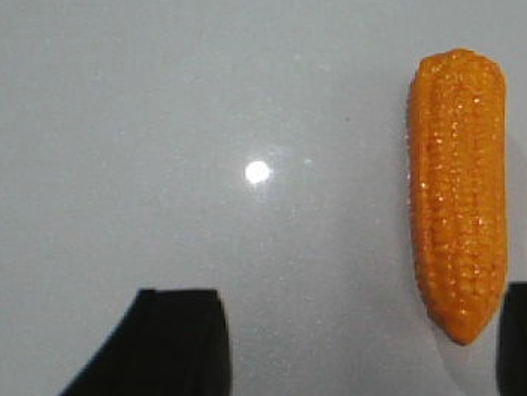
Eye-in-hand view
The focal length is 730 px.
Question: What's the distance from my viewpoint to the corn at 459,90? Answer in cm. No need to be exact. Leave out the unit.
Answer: 33

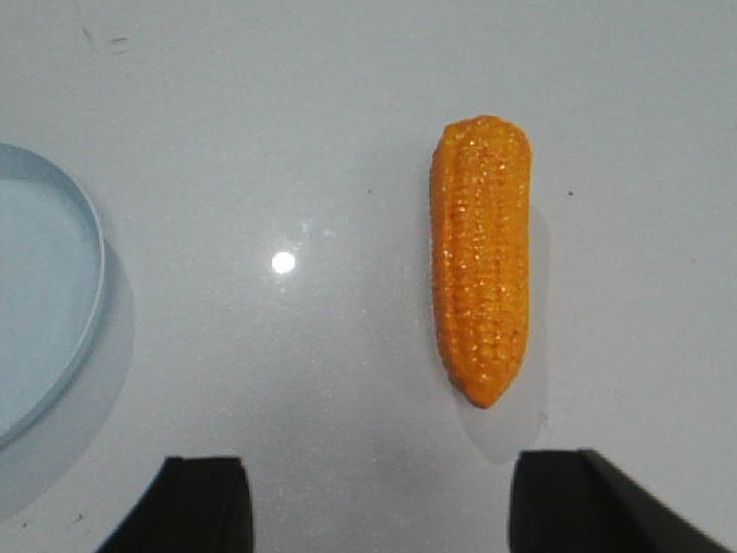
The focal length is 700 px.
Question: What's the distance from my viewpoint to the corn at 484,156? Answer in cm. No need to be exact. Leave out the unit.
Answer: 31

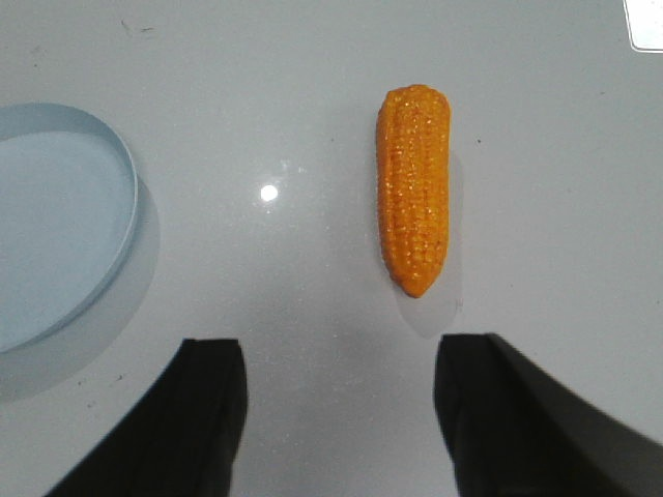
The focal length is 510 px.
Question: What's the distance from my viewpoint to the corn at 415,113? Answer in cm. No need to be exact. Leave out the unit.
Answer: 31

